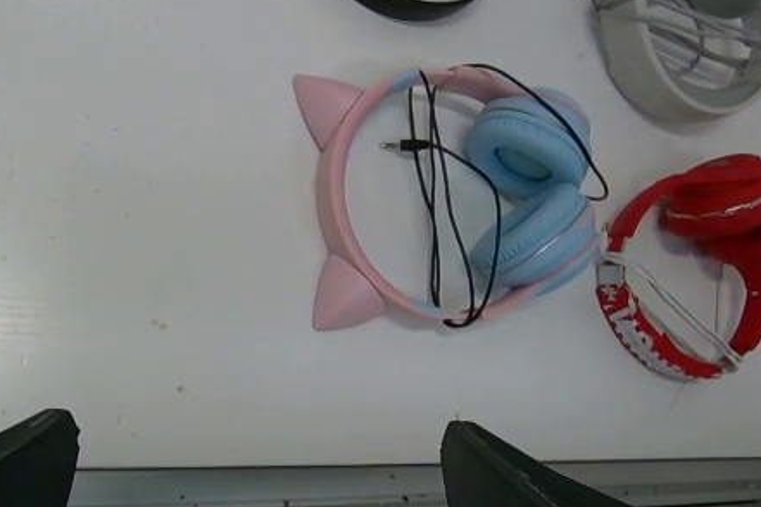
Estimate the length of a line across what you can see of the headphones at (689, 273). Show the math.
True span: about 18.8 cm
Edge pixels: (650, 367), (740, 154)
Span in the image = sqrt((740 - 650)^2 + (367 - 154)^2) = 231 px
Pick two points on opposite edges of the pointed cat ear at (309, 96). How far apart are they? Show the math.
True span: about 3.9 cm
Edge pixels: (293, 84), (341, 119)
Span in the image = sqrt((341 - 293)^2 + (119 - 84)^2) = 59 px
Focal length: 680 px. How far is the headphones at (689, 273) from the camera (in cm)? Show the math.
Depth = focal length * true span / span in the image = 680 * 18.8 / 231 = 55.3 cm
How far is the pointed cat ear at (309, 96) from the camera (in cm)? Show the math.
Depth = focal length * true span / span in the image = 680 * 3.9 / 59 = 44.9 cm
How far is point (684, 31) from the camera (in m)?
0.607
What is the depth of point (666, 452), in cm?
57.8
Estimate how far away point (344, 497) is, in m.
0.459
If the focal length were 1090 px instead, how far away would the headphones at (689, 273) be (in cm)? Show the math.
Depth = focal length * true span / span in the image = 1090 * 18.8 / 231 = 88.7 cm
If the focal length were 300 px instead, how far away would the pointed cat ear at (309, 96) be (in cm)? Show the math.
Depth = focal length * true span / span in the image = 300 * 3.9 / 59 = 19.8 cm
